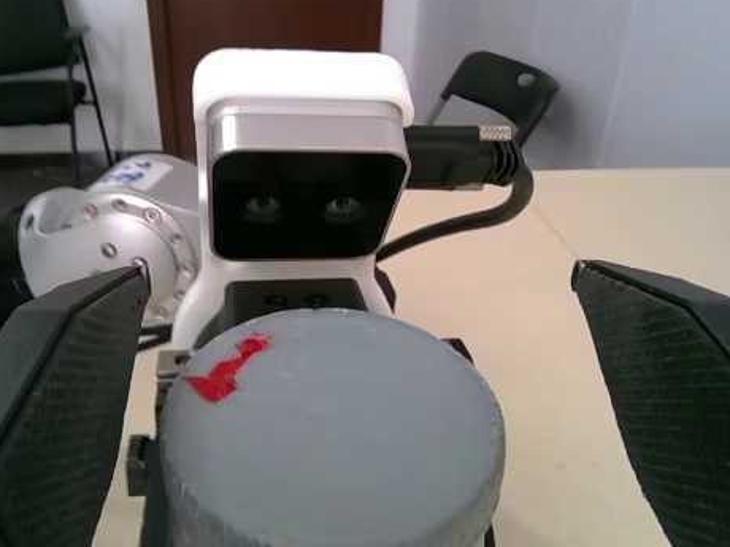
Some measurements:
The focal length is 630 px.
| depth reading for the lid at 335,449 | 7.7cm. |
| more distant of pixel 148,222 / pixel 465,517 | Pixel 148,222. |
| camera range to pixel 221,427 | 7.9cm. |
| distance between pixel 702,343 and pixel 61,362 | 7.2cm. |
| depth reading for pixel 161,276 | 22.7cm. |
